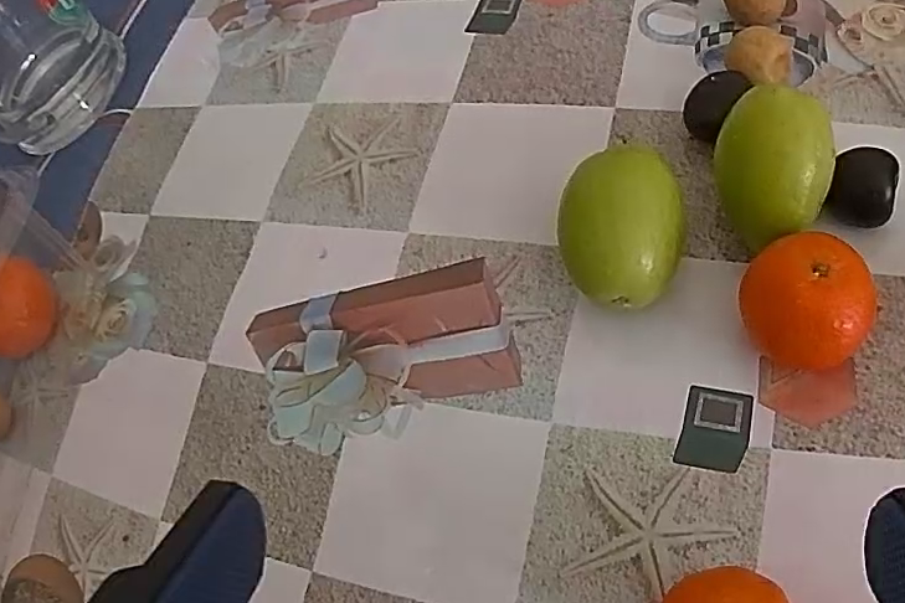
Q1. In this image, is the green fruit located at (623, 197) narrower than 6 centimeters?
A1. yes

